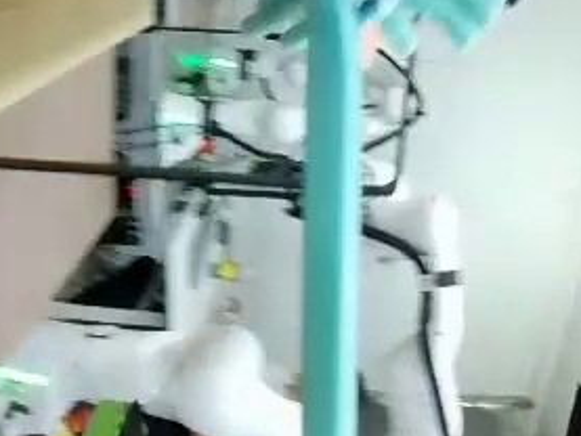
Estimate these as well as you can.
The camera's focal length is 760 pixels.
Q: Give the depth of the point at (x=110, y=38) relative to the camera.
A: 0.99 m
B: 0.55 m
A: B: 0.55 m
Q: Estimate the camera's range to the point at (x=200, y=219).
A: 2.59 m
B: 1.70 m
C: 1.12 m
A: A: 2.59 m
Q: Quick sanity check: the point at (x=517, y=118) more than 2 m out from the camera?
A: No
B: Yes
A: B: Yes
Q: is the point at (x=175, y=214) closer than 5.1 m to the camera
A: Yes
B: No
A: A: Yes
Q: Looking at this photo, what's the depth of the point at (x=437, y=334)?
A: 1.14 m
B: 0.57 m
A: A: 1.14 m
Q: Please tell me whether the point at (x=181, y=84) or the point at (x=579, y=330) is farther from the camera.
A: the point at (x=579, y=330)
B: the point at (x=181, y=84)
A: A: the point at (x=579, y=330)
